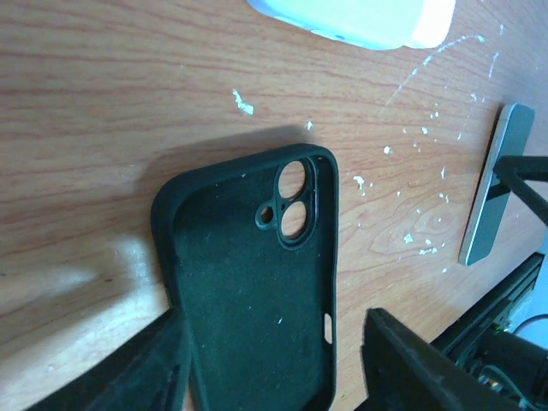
<question>Give the 3D distance separating the surface at <294, 311> and the case at <248, 282>.</question>
<answer>0.036 m</answer>
<question>Determine the additional camera distance of the surface at <359, 233> over the case at <248, 282>.</question>
<answer>0.052 m</answer>
<question>How far into the scene is the surface at <476, 174>, counting from the camera?</question>
<answer>0.279 m</answer>
